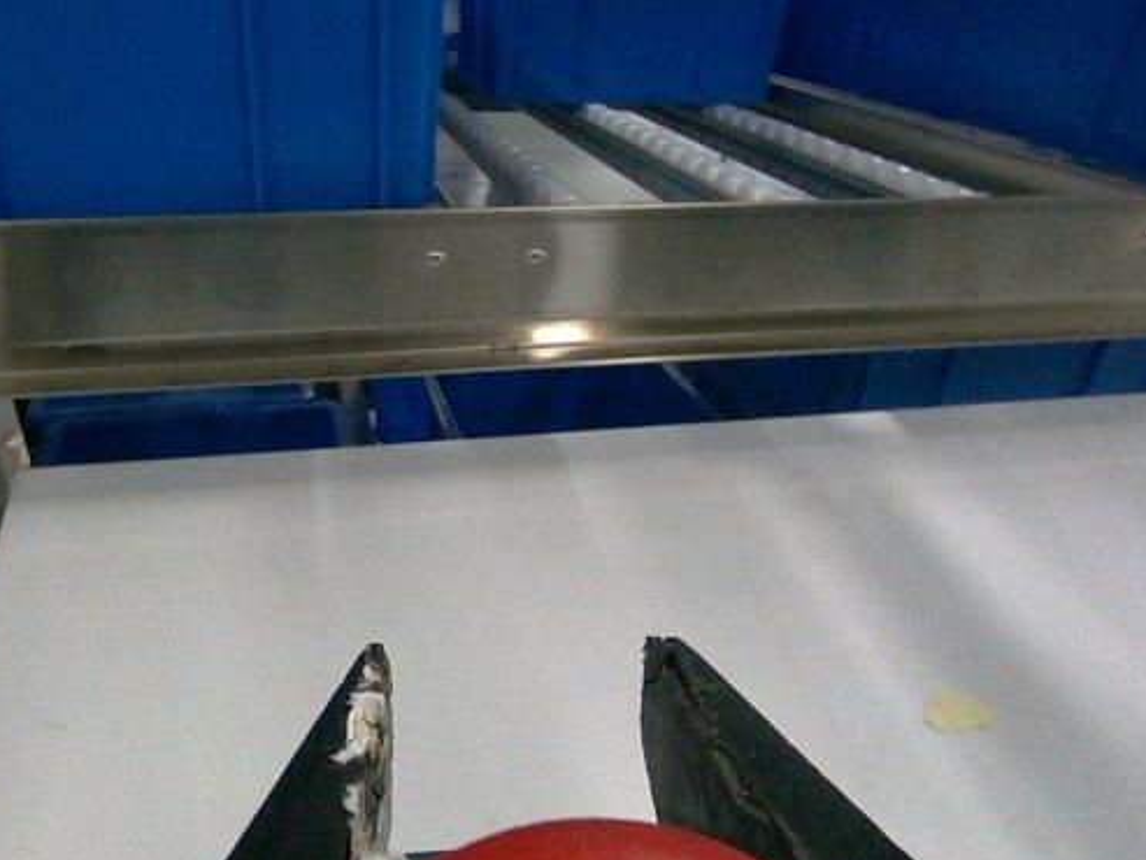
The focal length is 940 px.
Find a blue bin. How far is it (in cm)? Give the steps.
Location: (584, 12)
Edge pixels: (463, 8), (781, 22)
Span in the image = sqrt((781 - 463)^2 + (22 - 8)^2) = 318 px
Actual span: about 33.0 cm
Distance = focal length * actual span / span in the image = 940 * 33.0 / 318 = 97.5 cm
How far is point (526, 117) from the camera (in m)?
0.939
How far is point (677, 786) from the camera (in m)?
0.093
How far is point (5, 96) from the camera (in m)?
0.439
